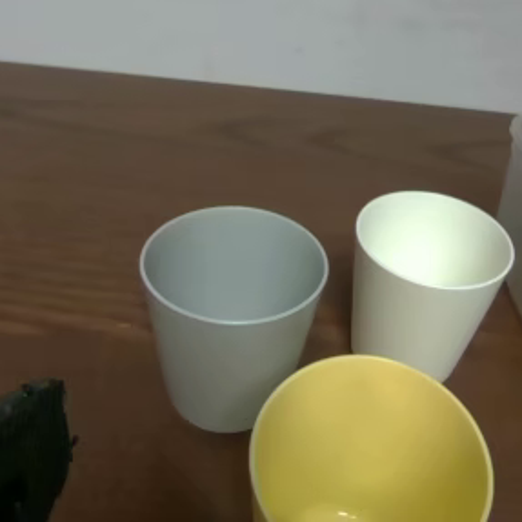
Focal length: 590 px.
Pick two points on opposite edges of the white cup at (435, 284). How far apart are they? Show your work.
Actual size ~ 6.4 cm
Opposite edges: (356, 259), (490, 303)
Apparent size = sqrt((490 - 356)**2 + (303 - 259)**2) = 141 px
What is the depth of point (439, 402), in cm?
20.7
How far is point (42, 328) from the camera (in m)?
0.31
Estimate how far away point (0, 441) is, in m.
0.08
